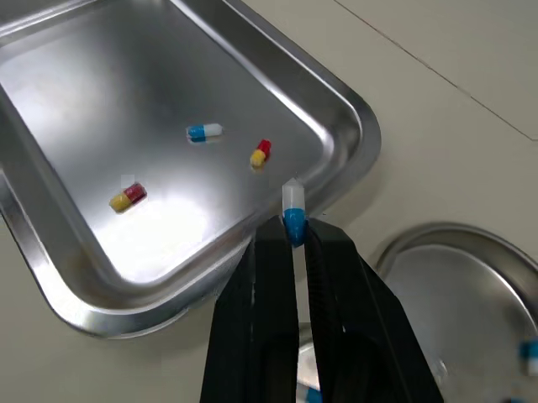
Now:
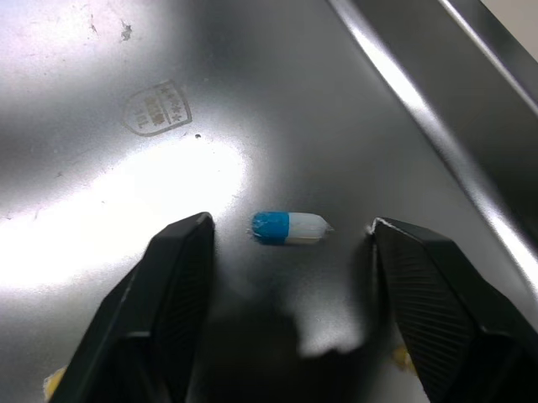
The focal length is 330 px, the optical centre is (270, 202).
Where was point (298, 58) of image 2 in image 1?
[200, 62]
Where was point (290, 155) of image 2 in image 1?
[203, 103]
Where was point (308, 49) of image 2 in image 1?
[205, 57]
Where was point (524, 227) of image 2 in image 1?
[314, 110]
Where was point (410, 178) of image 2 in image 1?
[262, 102]
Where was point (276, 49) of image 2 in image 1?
[189, 60]
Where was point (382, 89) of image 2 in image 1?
[244, 68]
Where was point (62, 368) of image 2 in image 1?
[118, 196]
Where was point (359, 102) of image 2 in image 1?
[233, 76]
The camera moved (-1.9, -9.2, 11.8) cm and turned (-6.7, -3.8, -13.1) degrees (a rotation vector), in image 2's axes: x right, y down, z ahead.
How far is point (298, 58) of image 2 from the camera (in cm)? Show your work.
In image 1: (200, 62)
Lens distortion: small
With the camera's turn undone = (200, 62) rotated by (6.7, 3.8, 13.1) degrees = (259, 5)
Shift in y = 5 - 58 = -53 px
Pixels from centre = 5 - 202 = -197 px
Depth = (focal length * move down - pixels from centre * move ahead) / shift = (330 * (-9.2) - (-197) * 11.8) / (-53) = (-3036 - (-2324.6)) / (-53) = -711.4 / (-53) = 13.4 cm
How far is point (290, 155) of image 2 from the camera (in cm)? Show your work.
In image 1: (203, 103)
Lens distortion: small
With the camera's turn undone = (203, 103) rotated by (6.7, 3.8, 13.1) degrees = (252, 50)
Shift in y = 50 - 155 = -105 px
Pixels from centre = 50 - 202 = -152 px
Depth = (focal length * move down - pixels from centre * move ahead) / shift = (330 * (-9.2) - (-152) * 11.8) / (-105) = (-3036 - (-1793.6)) / (-105) = -1242.4 / (-105) = 11.8 cm
